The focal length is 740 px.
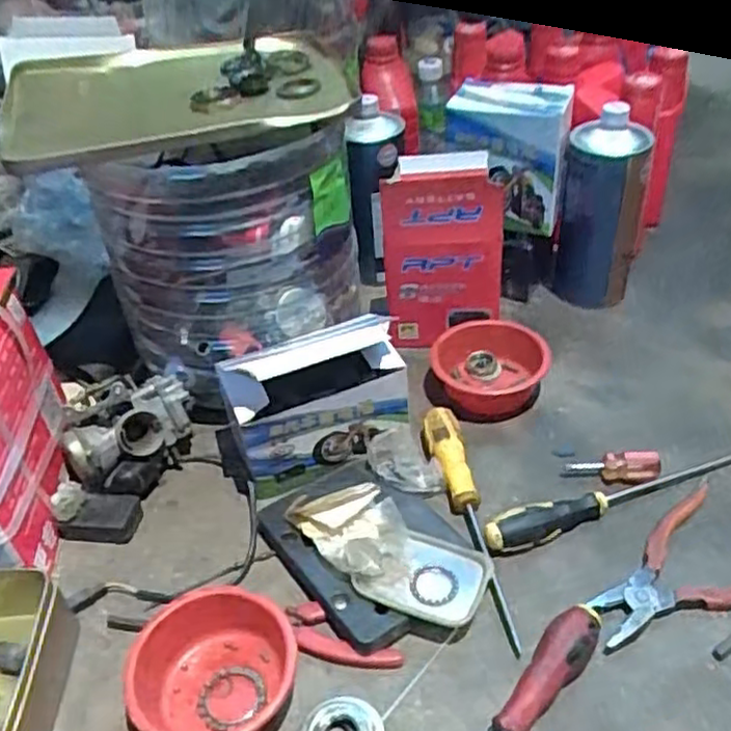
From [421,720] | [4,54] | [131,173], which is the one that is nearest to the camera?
[421,720]

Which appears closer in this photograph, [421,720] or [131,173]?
[421,720]

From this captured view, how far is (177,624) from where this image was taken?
0.561 meters

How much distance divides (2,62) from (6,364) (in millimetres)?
458

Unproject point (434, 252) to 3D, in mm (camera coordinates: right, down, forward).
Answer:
(73, -118, 777)

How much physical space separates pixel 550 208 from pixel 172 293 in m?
0.427

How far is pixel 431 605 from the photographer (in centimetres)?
57.1

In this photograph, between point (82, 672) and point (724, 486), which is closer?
point (82, 672)

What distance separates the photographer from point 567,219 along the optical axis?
854 mm

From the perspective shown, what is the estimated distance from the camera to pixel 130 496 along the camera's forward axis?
0.683 m

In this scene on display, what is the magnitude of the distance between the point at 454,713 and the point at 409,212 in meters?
0.450

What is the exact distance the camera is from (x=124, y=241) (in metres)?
0.667

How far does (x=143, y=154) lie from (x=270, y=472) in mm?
297

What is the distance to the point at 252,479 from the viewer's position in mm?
675

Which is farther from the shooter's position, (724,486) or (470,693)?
(724,486)

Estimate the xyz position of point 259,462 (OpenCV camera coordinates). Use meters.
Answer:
(-0.096, 0.088, 0.667)

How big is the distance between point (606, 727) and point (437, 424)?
297 mm

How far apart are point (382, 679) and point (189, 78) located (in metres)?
0.594

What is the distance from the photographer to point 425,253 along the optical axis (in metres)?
0.780

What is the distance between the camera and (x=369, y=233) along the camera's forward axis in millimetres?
934

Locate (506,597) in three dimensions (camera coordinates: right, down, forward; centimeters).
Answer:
(11.1, 18.4, 58.5)

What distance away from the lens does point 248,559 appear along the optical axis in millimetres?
641

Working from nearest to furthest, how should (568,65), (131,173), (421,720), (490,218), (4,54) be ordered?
(421,720)
(131,173)
(490,218)
(4,54)
(568,65)
